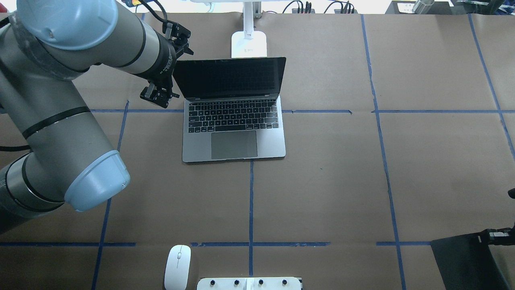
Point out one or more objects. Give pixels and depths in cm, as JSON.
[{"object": "black mouse pad", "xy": [464, 262], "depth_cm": 74.3}, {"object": "grey laptop", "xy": [231, 108], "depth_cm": 89.3}, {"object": "white desk lamp", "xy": [249, 42], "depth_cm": 96.8}, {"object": "white computer mouse", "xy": [177, 268], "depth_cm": 71.0}, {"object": "metal cylinder on box", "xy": [420, 7], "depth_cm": 107.9}, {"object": "usb hub with cables", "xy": [307, 8], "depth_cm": 113.0}]
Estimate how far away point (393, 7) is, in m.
1.112
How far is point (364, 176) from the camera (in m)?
0.823
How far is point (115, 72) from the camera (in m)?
0.940
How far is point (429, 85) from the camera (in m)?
0.938
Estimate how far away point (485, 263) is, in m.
0.737
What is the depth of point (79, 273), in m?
0.726
